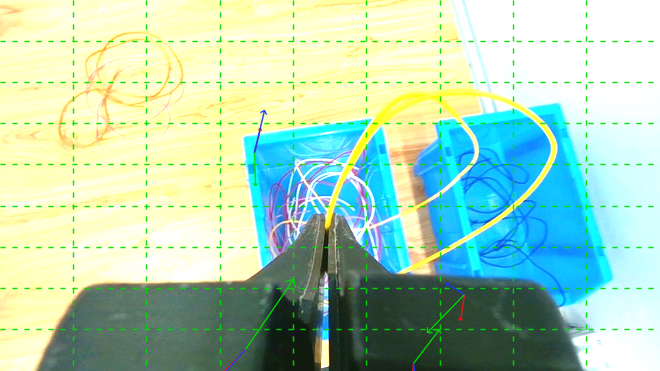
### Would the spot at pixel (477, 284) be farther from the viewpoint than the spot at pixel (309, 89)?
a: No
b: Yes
a

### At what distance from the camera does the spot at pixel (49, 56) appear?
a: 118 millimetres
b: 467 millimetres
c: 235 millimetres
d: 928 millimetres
b

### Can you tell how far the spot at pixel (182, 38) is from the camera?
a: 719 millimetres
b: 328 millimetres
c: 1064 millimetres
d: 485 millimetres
d

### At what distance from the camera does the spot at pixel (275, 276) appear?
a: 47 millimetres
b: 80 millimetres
b

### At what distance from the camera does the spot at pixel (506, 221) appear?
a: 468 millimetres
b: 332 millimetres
a

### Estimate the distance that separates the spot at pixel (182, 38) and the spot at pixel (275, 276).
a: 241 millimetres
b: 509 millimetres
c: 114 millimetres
b

